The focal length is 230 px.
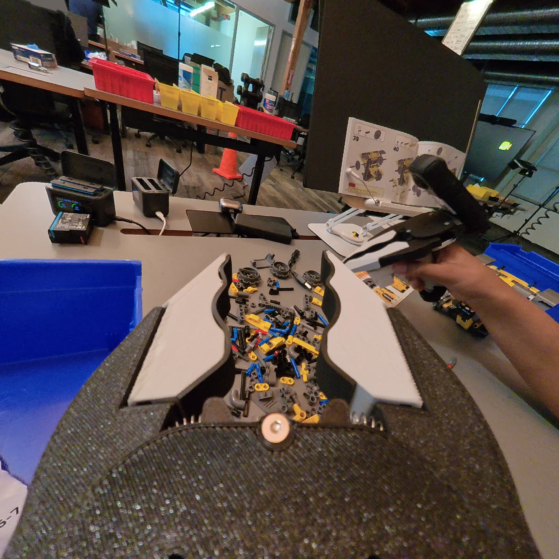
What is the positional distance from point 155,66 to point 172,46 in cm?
305.4

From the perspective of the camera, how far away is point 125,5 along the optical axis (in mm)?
4192

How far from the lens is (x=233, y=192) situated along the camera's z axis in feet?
9.152

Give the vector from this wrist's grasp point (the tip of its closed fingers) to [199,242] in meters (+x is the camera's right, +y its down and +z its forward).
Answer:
(-0.149, -0.055, 0.283)

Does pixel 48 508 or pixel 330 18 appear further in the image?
pixel 330 18

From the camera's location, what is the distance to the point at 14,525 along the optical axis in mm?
137

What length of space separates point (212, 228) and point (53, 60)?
1862mm

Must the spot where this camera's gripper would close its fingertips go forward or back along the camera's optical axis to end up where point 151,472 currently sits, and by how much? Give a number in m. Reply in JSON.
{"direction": "back", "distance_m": 0.107}

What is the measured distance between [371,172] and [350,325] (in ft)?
1.515

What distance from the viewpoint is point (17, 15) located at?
1517 mm

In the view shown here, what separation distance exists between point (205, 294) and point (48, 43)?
2726 millimetres

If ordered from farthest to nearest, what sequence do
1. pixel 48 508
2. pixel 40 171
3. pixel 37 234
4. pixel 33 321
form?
pixel 40 171
pixel 37 234
pixel 33 321
pixel 48 508

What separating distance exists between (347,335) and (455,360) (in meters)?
0.405

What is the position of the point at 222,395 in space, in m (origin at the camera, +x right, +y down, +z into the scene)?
(-0.018, 0.037, 0.074)

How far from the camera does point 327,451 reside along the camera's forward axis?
49 mm

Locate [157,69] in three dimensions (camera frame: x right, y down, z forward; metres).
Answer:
(-1.432, -2.457, 2.743)

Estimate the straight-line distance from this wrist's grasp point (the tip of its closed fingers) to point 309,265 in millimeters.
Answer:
337

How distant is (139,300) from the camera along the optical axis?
17.1cm

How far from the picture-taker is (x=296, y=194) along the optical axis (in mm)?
3440

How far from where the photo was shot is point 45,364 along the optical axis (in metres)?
0.211

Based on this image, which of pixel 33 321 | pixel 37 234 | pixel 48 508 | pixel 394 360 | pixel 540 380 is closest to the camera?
pixel 48 508

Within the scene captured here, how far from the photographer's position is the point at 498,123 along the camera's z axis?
15.688ft

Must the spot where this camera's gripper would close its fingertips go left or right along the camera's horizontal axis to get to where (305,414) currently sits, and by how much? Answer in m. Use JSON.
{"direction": "right", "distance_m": 0.026}

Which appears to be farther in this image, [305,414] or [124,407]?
[305,414]

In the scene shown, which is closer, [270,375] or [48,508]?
[48,508]

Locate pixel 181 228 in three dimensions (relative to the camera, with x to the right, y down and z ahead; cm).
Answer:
(-18.9, -9.8, 45.3)

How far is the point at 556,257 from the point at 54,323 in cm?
733.3
